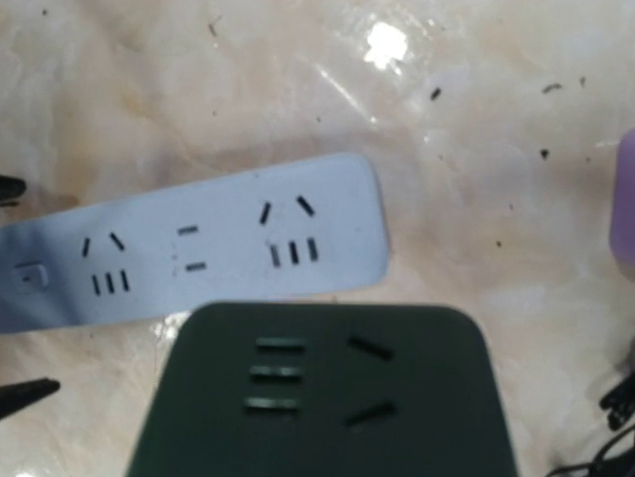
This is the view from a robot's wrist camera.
The 3D distance between the spot at pixel [631, 220] and the spot at pixel [383, 194] comes to 3 inches.
From the lens, the spot at pixel [523, 73] is about 7 inches away.
Along the camera's viewing axis, the spot at pixel [506, 228] is 8 inches out.
